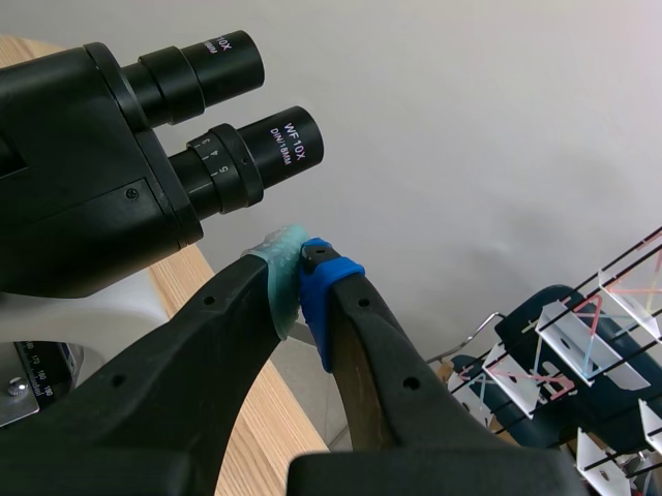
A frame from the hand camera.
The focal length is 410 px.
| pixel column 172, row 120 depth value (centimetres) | 18.3 |
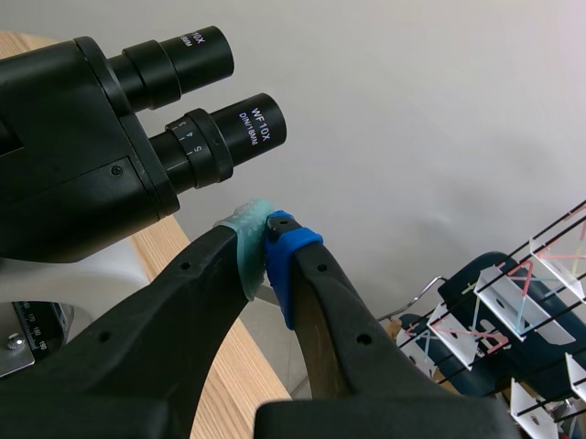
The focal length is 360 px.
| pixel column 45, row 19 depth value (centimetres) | 88.3 |
